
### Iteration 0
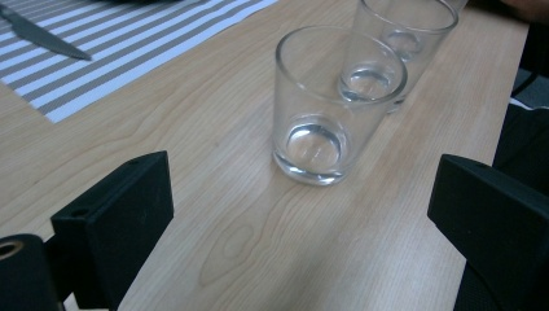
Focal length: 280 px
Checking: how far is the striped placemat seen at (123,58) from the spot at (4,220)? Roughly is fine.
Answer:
7 inches
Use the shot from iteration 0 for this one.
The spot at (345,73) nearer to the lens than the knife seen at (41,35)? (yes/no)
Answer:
yes
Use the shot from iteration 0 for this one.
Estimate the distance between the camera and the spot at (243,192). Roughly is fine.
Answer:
8 inches

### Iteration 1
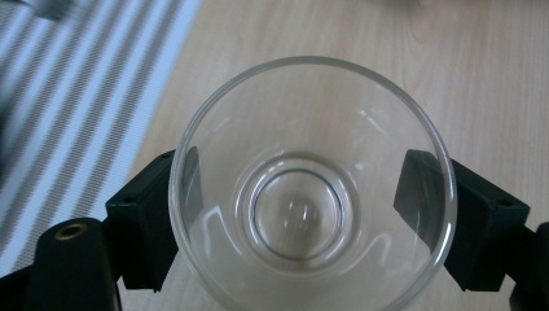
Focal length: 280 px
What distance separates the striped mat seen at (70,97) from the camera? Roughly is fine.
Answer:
8 inches
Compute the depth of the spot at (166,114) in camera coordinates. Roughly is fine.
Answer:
8 inches
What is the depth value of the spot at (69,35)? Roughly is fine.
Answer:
9 inches
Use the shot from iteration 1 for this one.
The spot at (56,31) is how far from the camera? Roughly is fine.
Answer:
9 inches

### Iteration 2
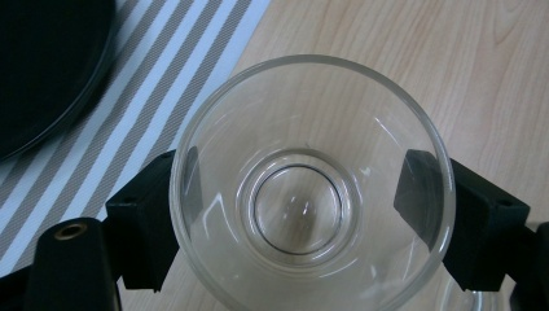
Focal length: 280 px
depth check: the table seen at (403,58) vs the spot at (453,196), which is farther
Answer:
the table seen at (403,58)

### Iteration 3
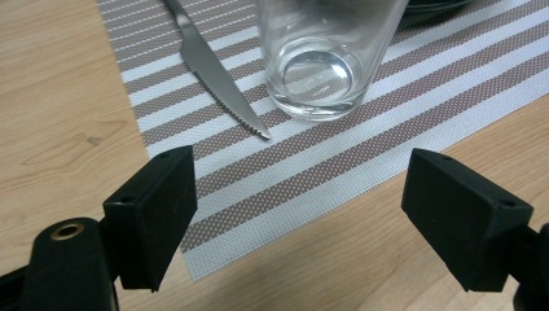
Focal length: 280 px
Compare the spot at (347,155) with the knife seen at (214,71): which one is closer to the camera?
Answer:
the spot at (347,155)
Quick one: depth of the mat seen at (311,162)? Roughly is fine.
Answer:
6 inches
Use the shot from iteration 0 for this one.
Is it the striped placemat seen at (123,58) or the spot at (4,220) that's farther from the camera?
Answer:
the striped placemat seen at (123,58)
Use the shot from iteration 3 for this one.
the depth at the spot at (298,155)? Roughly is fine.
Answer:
6 inches
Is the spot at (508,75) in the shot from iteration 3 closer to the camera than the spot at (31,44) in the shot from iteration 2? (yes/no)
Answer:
yes
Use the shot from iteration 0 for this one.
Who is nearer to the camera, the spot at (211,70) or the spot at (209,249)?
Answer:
the spot at (209,249)
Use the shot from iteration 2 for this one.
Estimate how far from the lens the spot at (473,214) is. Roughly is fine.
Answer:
3 inches
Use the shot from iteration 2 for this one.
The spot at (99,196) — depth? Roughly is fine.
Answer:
8 inches
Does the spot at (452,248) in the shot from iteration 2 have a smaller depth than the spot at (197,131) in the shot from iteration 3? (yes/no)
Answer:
yes
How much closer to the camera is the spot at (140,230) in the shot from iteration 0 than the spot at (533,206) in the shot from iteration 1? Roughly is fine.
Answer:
4 inches
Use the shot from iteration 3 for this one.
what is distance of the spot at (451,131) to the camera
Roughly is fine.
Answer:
6 inches
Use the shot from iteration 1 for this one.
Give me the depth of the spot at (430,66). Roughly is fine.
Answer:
8 inches
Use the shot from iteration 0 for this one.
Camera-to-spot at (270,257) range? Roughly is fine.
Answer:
7 inches
